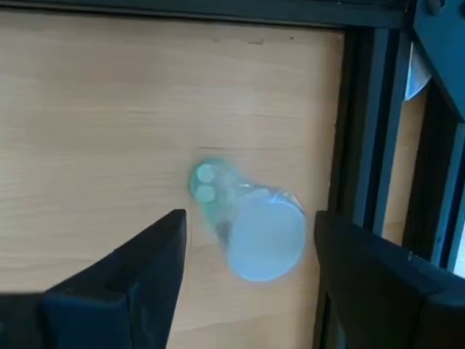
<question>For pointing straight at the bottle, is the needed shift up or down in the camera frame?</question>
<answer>Up.</answer>
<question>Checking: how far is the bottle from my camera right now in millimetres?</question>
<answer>92 mm.</answer>
